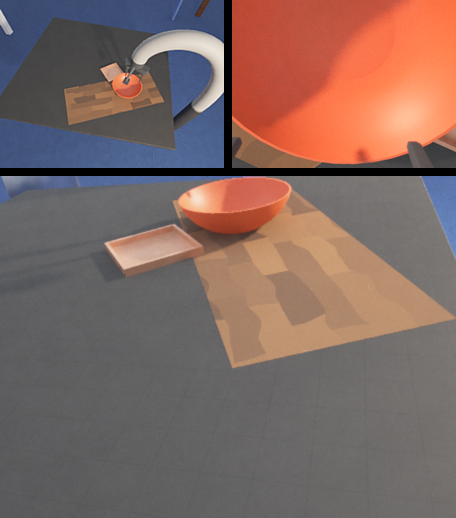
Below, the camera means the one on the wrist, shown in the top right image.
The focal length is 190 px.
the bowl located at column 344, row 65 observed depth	171 mm
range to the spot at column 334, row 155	167 mm
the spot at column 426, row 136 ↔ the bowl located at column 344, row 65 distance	91 mm
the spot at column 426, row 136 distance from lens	154 mm
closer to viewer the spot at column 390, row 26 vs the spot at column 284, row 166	the spot at column 390, row 26
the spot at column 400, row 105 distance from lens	172 mm
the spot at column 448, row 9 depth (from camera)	129 mm
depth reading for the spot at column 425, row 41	150 mm
